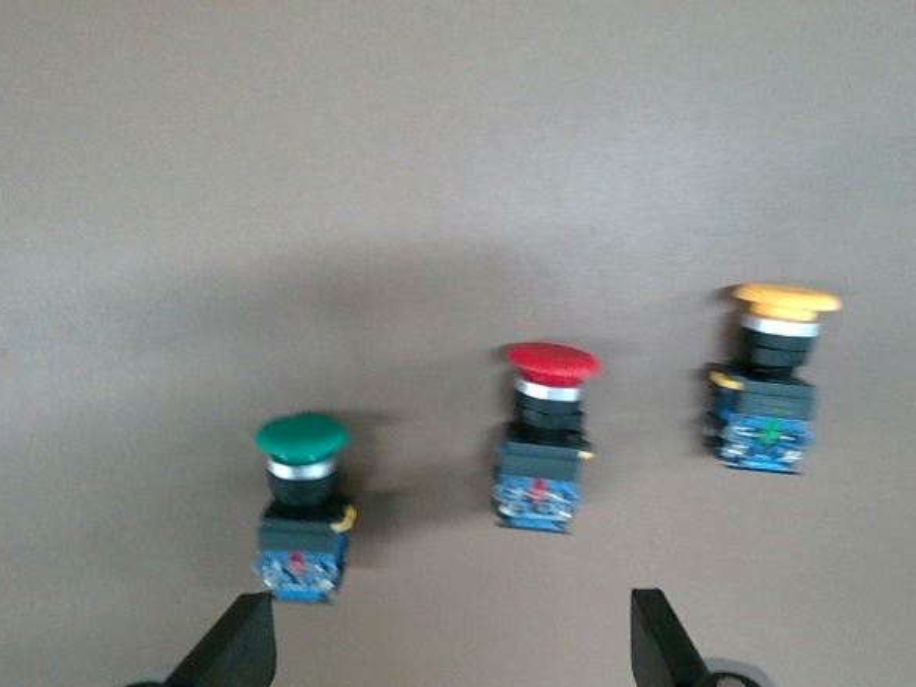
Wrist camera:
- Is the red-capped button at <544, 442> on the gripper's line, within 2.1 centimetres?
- no
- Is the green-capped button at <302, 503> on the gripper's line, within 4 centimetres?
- no
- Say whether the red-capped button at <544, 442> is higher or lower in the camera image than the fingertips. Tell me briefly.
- In the camera image, the red-capped button at <544, 442> appears higher than the fingertips.
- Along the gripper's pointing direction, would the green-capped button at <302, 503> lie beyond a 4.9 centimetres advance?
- yes
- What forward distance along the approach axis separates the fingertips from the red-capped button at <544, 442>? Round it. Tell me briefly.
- Around 10 centimetres forward.
